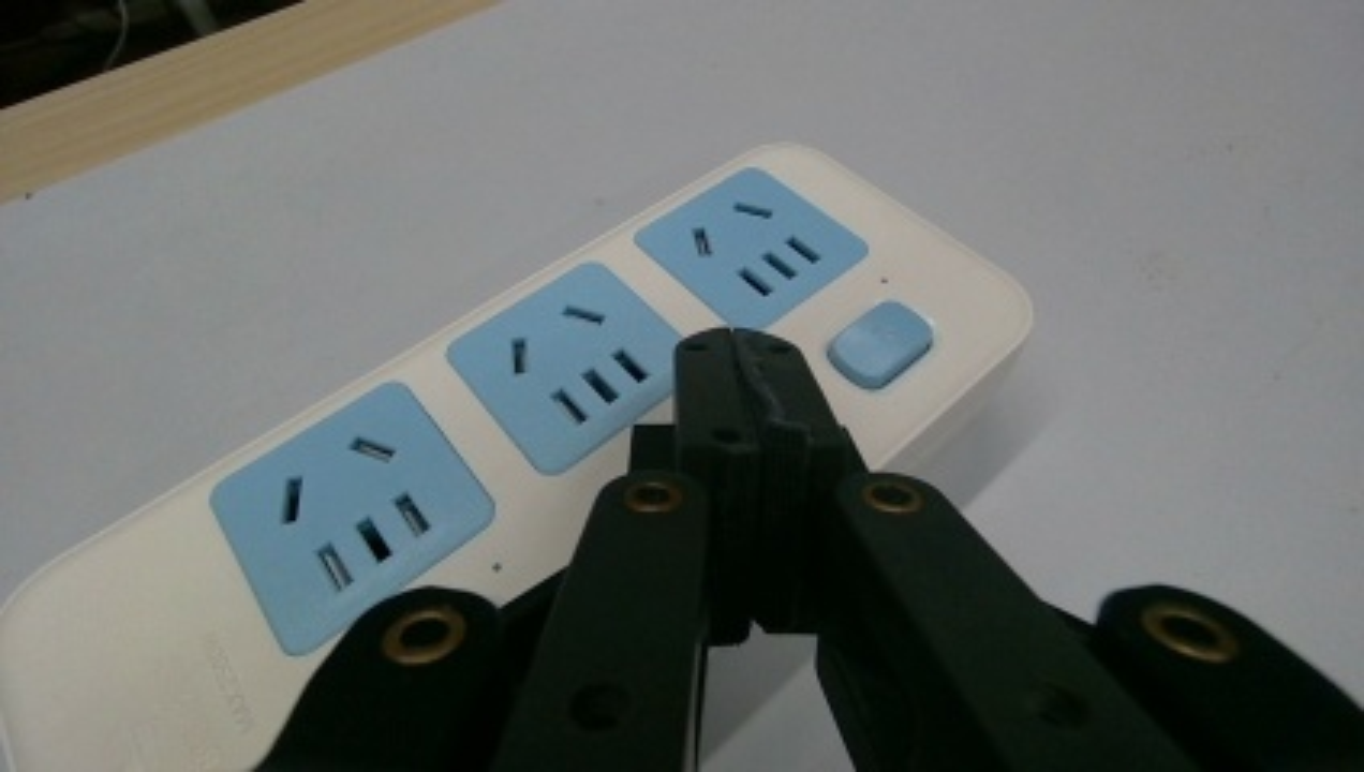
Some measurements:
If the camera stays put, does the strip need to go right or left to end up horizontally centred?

left

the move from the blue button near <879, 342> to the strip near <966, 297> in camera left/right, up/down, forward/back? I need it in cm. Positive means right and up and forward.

[1.8, 0.9, 0.7]

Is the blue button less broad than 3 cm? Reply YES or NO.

YES

